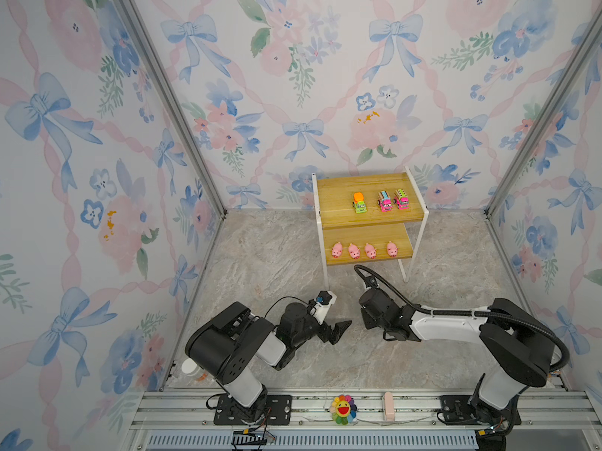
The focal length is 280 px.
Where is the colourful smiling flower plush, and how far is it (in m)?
(343, 408), 0.752 m
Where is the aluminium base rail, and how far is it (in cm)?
(416, 426), 73.7 cm
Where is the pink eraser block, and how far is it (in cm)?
(389, 412), 72.7 cm
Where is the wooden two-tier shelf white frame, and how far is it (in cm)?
(372, 217), 75.3 cm
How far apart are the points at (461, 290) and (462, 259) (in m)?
0.135
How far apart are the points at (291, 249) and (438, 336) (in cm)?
66.5
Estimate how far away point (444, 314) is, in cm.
57.9
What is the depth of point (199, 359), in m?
0.468
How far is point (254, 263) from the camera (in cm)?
106.4
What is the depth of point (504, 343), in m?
0.460
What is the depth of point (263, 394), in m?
0.666
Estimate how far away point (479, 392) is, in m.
0.642
